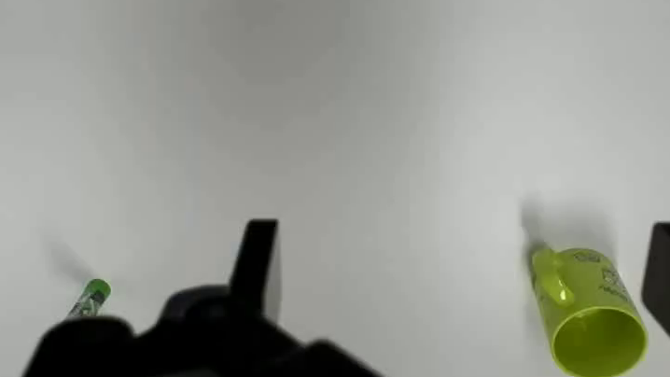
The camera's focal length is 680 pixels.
- Along the viewing direction, how far away is the cup located at x=583, y=291? Reply in plain English.
- 62.4 centimeters from the camera.
- Which one's nearer, the spot at pixel x=210, y=221 or the spot at pixel x=615, y=60? Reply in plain English.
- It's the spot at pixel x=615, y=60.
- Any idea how far the spot at pixel x=490, y=130 is from the cup located at x=583, y=291? Reply in plain English.
- 16.9 centimeters
- Depth of the spot at pixel x=639, y=170 from the viewer? Reply in plain English.
- Close to 64.1 centimeters.
- Can you tell how far the spot at pixel x=614, y=261 is from the camera? Reply in plain English.
- 69.1 centimeters.
- Judging from the image, how far is the spot at pixel x=615, y=60 from the spot at pixel x=298, y=250? Reply in plain English.
- Somewhere around 35.6 centimeters.
- the depth at the spot at pixel x=386, y=206? Reply in plain English.
- Somewhere near 68.3 centimeters.
